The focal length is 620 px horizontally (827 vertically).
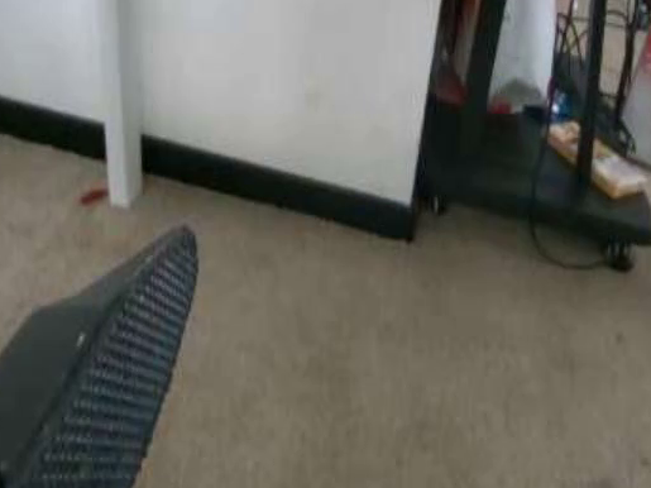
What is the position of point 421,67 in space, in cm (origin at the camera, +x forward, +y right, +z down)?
(84.4, 13.8, -18.5)

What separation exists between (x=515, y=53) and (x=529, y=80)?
0.049 m

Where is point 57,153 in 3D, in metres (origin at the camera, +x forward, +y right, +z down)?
(0.996, -0.408, -0.106)

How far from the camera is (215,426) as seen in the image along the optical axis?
0.680 meters

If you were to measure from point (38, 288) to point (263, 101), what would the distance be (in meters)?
0.342

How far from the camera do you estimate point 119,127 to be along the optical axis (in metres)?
0.873

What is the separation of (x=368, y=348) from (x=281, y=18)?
0.360m

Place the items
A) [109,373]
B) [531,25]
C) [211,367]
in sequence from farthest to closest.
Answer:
[531,25], [211,367], [109,373]

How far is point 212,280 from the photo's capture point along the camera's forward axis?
0.843 meters

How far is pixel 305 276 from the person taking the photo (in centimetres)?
86.7

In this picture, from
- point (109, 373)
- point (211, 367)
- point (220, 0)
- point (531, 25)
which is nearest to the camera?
point (109, 373)

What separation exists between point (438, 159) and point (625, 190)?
0.321m

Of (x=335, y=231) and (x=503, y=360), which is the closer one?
(x=503, y=360)

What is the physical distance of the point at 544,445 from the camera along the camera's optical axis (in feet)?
2.316

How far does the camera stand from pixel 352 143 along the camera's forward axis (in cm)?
91.2

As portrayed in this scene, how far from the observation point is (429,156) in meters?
0.999

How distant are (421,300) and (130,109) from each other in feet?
1.479

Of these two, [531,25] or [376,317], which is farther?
[531,25]

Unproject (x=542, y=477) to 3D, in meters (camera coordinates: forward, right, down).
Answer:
(0.675, 0.243, 0.194)

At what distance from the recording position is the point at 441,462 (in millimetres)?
676

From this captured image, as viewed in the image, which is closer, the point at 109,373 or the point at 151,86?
the point at 109,373

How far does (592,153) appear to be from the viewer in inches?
38.34

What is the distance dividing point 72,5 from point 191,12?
179 mm
